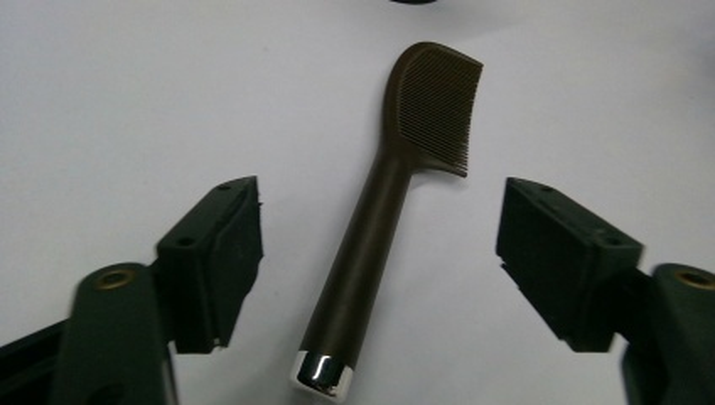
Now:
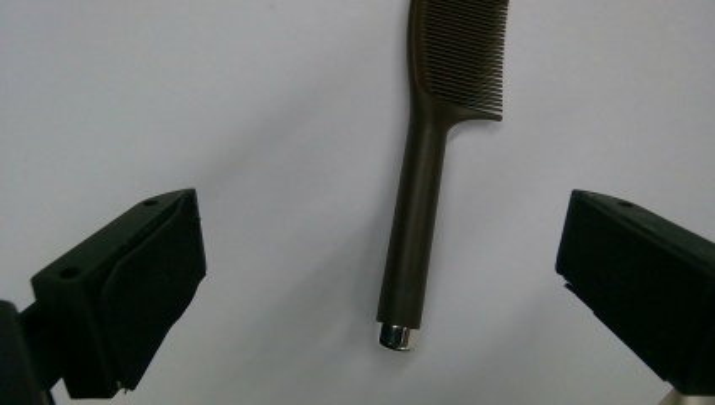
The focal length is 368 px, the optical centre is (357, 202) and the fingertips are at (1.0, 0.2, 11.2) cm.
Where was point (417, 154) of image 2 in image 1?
[379, 179]
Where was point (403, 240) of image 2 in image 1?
[352, 255]
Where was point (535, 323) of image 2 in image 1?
out of view
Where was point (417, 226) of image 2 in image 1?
[369, 245]
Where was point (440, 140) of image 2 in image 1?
[405, 174]
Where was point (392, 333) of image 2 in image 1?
[317, 366]
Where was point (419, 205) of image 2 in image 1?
[374, 224]
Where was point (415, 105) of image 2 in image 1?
[385, 142]
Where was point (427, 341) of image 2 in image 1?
[363, 399]
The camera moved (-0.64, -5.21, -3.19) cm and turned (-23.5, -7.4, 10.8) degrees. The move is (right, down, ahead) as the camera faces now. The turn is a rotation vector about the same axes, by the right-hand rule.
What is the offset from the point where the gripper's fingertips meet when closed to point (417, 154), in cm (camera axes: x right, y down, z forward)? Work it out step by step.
Same point in image 1: (379, 179)
Lens distortion: small
Corrected for the turn = (379, 179) rotated by (23.5, 7.4, -10.8) degrees = (412, 3)
Shift in y = 3 - 154 = -151 px
Pixels from centre = 3 - 202 = -199 px
Depth = (focal length * move down - pixels from centre * move ahead) / shift = (368 * (-5.21) - (-199) * (-3.19)) / (-151) = (-1917.28 - 634.81) / (-151) = -2552.09 / (-151) = 16.9 cm
Right of the camera = (x - centre x) * depth / focal length = (417 - 357) * 16.9 / 368 = 2.8 cm
Down from the camera = (y - centre y) * depth / focal length = (154 - 202) * 16.9 / 368 = -2.2 cm
From the fingertips = (right, down, depth) - fingertips = (2.8, -2.2, 16.9) - (1.0, 0.2, 11.2) = (1.8, -2.4, 5.7) cm
Would closing now pinch that exact spot? no
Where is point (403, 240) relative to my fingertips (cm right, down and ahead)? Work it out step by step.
Same point in image 1: (352, 255)
Lens distortion: small
Corrected for the turn = (352, 255) rotated by (23.5, 7.4, -10.8) degrees = (396, 97)
Shift in y = 97 - 240 = -143 px
Pixels from centre = 97 - 202 = -105 px
Depth = (focal length * move down - pixels from centre * move ahead) / shift = (368 * (-5.21) - (-105) * (-3.19)) / (-143) = (-1917.28 - 334.95) / (-143) = -2252.23 / (-143) = 15.7 cm
Right of the camera = (x - centre x) * depth / focal length = (403 - 357) * 15.7 / 368 = 2.0 cm
Down from the camera = (y - centre y) * depth / focal length = (240 - 202) * 15.7 / 368 = 1.6 cm
From the fingertips = (right, down, depth) - fingertips = (2.0, 1.6, 15.7) - (1.0, 0.2, 11.2) = (1.0, 1.4, 4.5) cm
Would closing now pinch that exact spot? no
